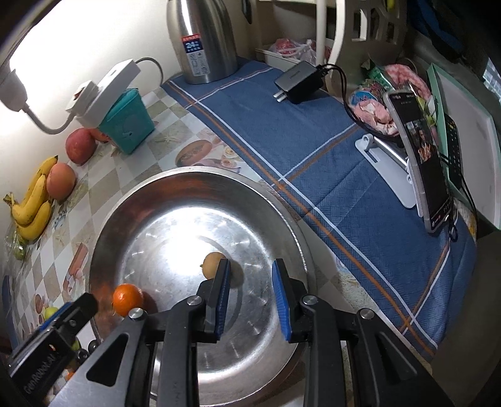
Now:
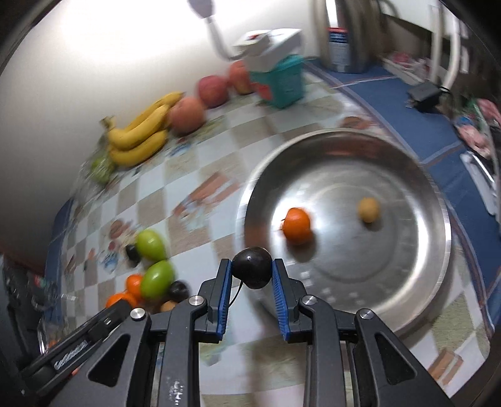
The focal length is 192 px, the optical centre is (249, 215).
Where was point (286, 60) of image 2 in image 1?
[119, 102]
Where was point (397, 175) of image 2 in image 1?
[237, 210]
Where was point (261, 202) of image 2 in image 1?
[104, 276]
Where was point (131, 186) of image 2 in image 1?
[37, 261]
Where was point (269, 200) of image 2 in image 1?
[111, 272]
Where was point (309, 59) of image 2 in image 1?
[175, 76]
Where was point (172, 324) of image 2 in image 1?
on the gripper
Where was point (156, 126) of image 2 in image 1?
[40, 199]
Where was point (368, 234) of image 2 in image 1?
hidden
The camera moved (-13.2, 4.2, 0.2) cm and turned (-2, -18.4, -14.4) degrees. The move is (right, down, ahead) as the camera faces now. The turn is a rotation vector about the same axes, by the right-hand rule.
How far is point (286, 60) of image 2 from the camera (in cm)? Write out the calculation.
In image 1: (119, 102)
Lens distortion: too large to triangulate
Depth ≈ 22.3 cm
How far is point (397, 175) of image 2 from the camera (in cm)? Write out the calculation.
In image 1: (237, 210)
Lens distortion: too large to triangulate
Depth ≈ 18.0 cm
